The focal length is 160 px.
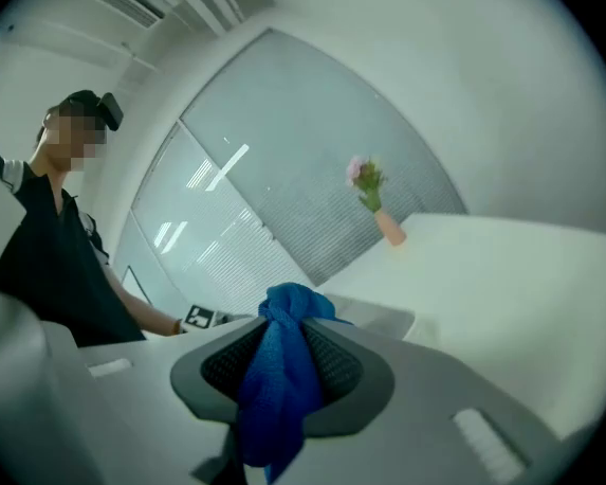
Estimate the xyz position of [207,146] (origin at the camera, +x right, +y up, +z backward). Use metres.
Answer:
(-0.654, 0.676, -0.906)

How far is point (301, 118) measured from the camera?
0.802 m

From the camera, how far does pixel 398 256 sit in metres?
0.431

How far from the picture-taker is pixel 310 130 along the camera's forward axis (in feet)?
2.674

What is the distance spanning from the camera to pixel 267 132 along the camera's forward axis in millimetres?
846

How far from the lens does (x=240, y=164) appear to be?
90.6 centimetres

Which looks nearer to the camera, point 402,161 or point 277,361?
point 277,361

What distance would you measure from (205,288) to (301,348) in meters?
1.324

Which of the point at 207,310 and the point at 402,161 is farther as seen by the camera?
the point at 402,161

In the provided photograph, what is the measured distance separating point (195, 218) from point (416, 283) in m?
1.284

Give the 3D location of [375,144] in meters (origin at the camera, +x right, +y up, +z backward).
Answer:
(0.419, 0.548, -0.788)

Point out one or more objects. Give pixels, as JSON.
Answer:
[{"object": "cloth", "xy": [279, 397]}]

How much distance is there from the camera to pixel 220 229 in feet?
3.302

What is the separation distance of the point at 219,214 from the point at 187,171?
17.85 inches

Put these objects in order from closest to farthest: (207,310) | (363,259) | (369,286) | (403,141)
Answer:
(207,310), (369,286), (363,259), (403,141)

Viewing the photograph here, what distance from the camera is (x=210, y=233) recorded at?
1022mm

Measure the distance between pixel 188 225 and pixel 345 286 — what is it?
1165 mm

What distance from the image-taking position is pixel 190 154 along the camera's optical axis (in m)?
0.933
